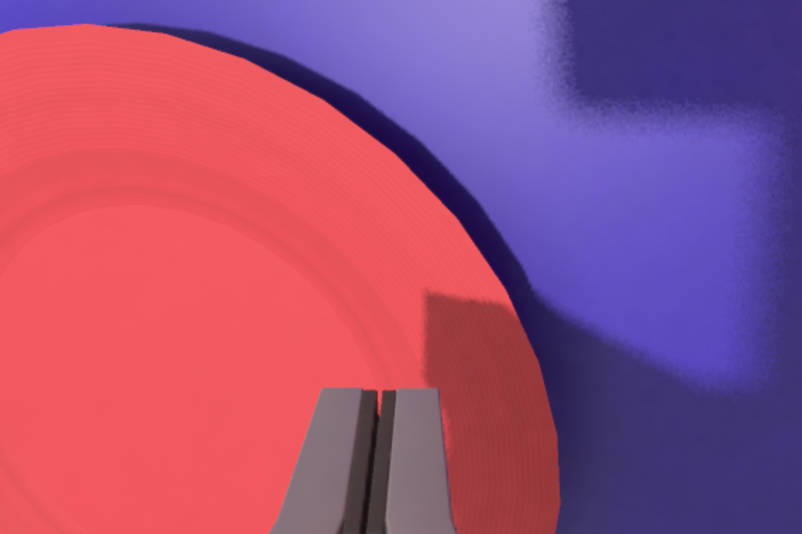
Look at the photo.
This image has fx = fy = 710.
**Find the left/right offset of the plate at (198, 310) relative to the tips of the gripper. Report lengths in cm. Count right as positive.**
-5.2

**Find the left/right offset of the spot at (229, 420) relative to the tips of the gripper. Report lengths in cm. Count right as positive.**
-4.7

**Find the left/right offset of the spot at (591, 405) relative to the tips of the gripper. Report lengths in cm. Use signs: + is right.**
4.4

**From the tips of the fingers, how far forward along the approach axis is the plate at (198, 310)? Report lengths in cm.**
6.1

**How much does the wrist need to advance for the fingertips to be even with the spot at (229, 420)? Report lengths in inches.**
2.1

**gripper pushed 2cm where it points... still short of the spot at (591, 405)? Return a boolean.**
true

